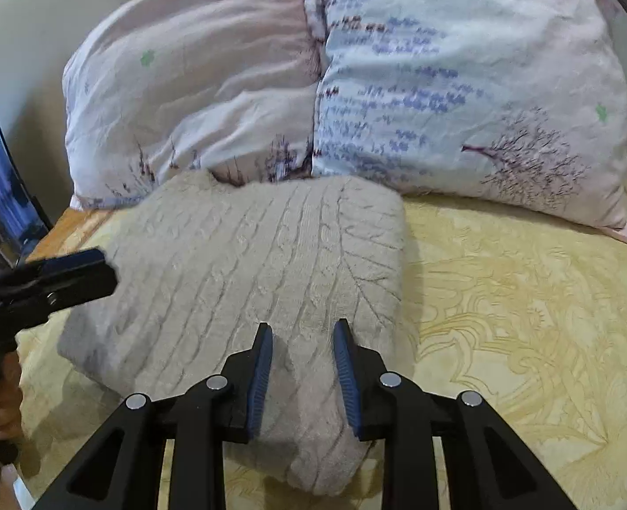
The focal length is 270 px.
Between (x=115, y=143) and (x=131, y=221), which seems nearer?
(x=131, y=221)

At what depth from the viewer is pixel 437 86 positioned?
0.182 m

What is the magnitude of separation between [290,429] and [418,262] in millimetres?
153

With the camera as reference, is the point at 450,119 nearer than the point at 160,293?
No

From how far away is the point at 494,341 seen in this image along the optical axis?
0.450 ft

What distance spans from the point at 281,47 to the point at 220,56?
73mm

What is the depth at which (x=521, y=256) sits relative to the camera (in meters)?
0.178

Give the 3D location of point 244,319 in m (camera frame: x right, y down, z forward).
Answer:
(-0.034, 0.031, 0.127)

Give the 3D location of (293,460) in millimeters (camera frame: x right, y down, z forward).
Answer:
(-7, 76, 79)

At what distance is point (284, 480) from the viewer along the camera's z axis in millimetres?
76

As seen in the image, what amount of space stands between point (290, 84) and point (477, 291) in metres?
0.281

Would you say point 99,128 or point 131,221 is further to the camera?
point 99,128

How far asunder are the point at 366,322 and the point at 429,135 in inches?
6.86

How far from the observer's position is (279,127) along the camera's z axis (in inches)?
10.69

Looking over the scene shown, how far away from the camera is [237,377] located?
8.0 cm

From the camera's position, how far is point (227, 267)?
151mm

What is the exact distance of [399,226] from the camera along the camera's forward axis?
6.30 inches
